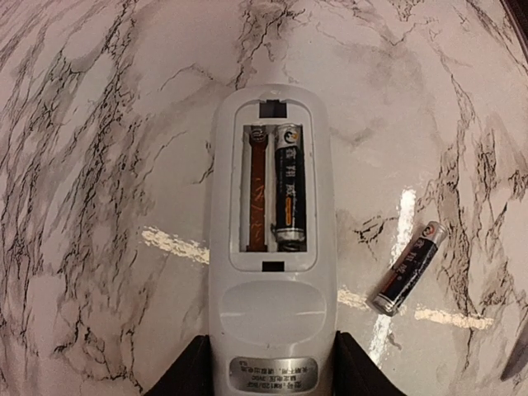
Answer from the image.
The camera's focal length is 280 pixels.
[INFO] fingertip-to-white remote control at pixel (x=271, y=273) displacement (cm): left 0, up 3 and forward 0
